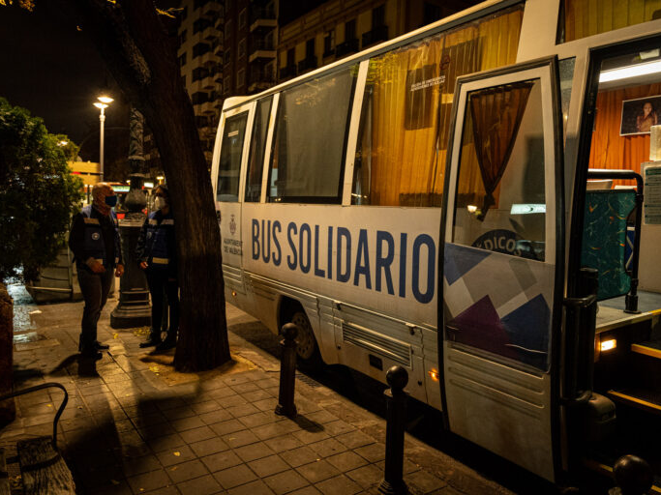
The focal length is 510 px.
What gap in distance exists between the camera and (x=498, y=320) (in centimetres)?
331

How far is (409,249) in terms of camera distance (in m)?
4.22

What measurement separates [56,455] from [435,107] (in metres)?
3.67

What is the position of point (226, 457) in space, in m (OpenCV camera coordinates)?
(-0.78, 1.58, 3.89)

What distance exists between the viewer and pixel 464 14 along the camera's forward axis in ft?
12.8

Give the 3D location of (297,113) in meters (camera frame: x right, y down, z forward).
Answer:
(-0.38, -1.57, 6.03)

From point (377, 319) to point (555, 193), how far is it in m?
2.11

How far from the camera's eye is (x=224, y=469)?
3717mm

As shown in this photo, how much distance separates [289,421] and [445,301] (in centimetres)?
187

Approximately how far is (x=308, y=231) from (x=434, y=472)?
2818 mm

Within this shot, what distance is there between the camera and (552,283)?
2.97 metres

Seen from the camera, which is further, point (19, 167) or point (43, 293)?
point (43, 293)

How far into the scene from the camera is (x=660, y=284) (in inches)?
214

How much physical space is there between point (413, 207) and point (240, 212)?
3717mm

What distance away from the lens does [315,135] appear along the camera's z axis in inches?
222

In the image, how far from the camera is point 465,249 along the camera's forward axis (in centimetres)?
352

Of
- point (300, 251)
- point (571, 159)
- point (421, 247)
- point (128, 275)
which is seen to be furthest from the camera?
point (128, 275)

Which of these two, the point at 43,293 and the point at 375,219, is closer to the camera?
the point at 375,219

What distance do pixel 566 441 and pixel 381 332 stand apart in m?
1.83

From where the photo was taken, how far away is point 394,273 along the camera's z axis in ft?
14.5

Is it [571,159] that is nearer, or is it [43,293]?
[571,159]

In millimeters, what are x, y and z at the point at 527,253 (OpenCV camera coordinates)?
(1216, 39, 3127)

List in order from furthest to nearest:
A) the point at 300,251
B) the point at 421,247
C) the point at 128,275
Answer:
the point at 128,275
the point at 300,251
the point at 421,247
